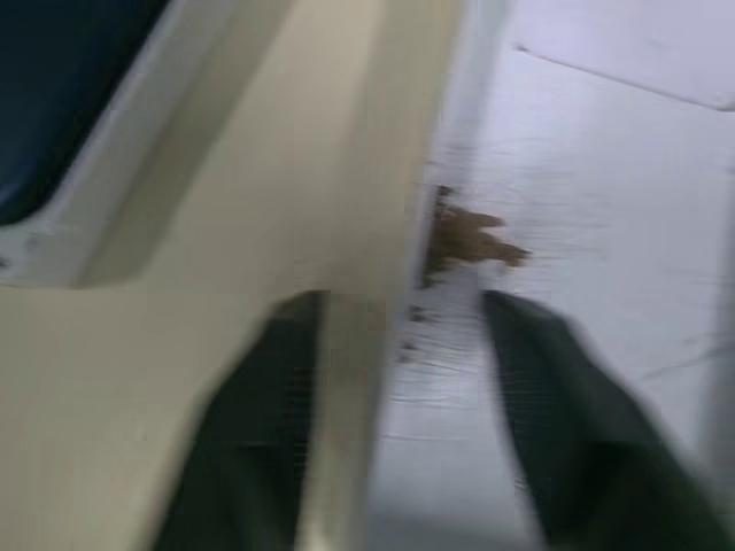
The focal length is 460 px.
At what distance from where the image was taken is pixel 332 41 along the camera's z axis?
129 millimetres

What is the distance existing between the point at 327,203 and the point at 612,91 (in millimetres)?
91

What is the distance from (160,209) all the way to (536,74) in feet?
0.37

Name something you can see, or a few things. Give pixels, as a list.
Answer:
- wall (391,229)

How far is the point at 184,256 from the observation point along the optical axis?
118 mm

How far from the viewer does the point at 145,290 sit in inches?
4.55

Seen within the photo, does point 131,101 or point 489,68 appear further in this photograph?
point 489,68

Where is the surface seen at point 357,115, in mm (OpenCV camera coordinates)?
(-1, -44, 125)

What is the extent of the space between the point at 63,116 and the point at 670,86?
158 mm

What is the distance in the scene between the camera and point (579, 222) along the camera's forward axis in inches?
4.84

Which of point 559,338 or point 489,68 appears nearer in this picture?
point 559,338

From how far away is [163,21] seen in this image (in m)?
0.10

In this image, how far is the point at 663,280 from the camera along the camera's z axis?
121 mm

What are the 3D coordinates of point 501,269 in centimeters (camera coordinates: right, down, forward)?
(3.7, -0.2, 11.9)

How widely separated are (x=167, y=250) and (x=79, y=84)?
4.3 cm

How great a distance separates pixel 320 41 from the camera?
0.13 meters

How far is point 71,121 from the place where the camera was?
0.09 metres
